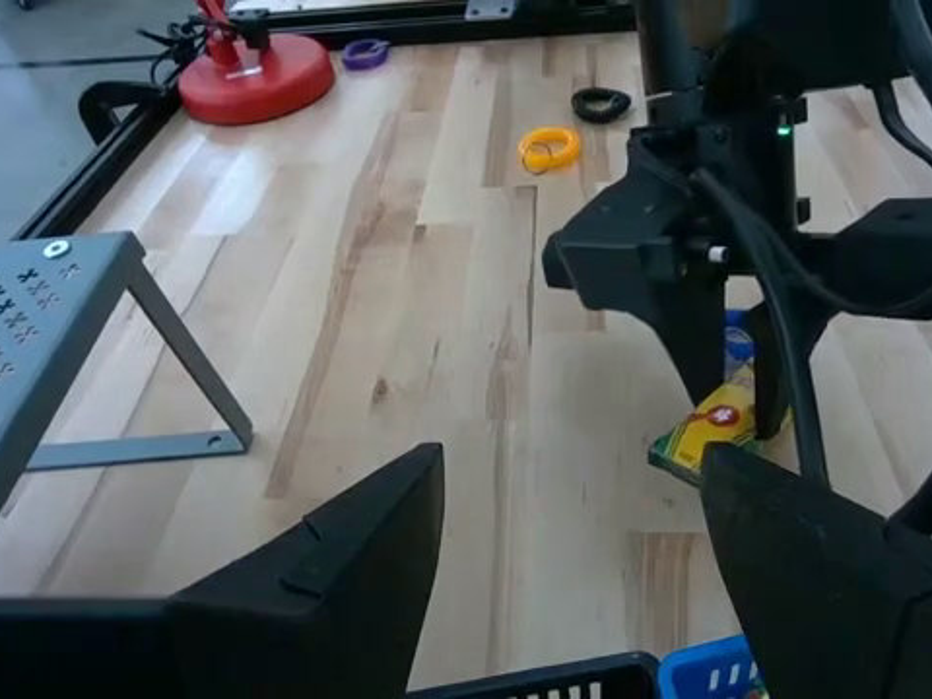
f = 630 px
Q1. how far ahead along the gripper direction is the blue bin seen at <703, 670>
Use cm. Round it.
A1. Approximately 5cm

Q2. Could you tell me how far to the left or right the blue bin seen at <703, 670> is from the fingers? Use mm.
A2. Right: 46mm

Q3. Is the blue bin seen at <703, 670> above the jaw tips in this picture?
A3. No

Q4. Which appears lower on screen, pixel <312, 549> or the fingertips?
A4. Pixel <312, 549>

